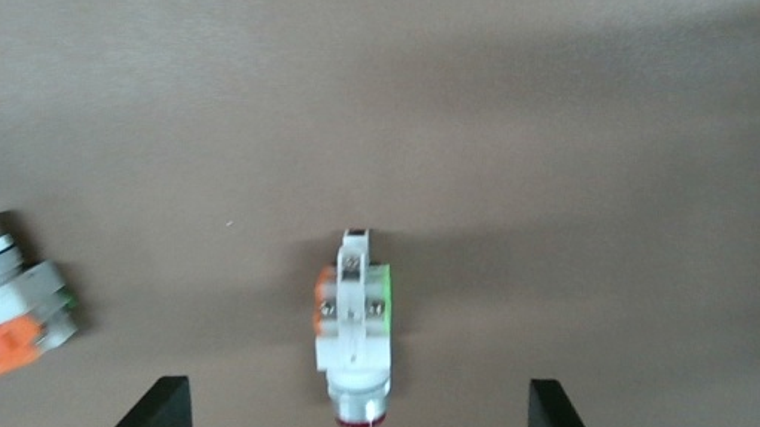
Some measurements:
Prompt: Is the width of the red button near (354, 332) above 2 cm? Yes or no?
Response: Yes

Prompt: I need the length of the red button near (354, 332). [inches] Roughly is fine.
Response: About 3 in

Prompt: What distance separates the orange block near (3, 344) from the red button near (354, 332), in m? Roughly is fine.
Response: About 0.15 m

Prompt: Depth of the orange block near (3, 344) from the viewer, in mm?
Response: About 236 mm

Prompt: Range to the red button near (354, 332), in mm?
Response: About 228 mm

